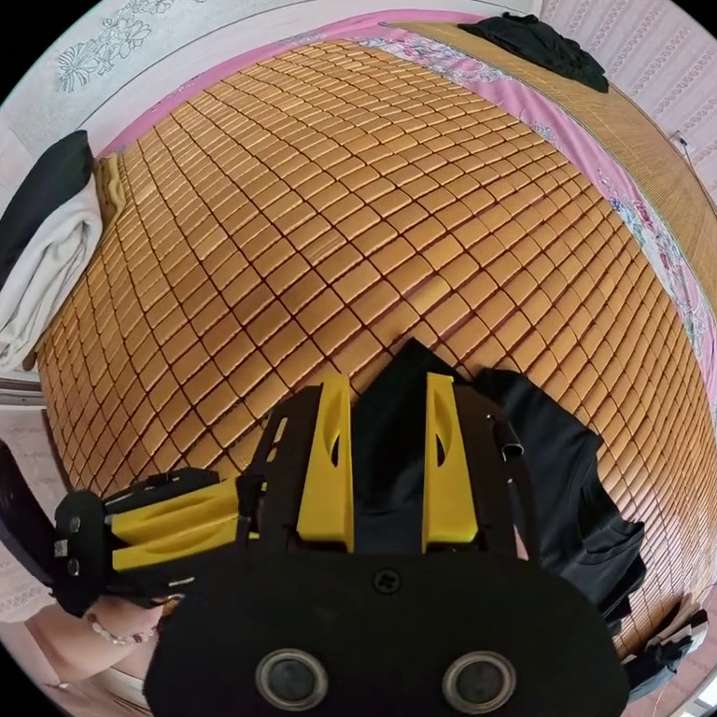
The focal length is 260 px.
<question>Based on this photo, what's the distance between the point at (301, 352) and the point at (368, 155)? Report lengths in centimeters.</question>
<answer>20.4 cm</answer>
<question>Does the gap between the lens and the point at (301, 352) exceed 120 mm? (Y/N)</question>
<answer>Y</answer>
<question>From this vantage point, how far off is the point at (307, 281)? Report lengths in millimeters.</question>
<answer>198 mm</answer>
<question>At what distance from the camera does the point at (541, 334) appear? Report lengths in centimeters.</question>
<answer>18.4 cm</answer>
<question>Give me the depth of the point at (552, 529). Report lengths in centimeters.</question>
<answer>15.5 cm</answer>
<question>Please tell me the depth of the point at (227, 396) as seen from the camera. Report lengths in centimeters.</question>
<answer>18.7 cm</answer>
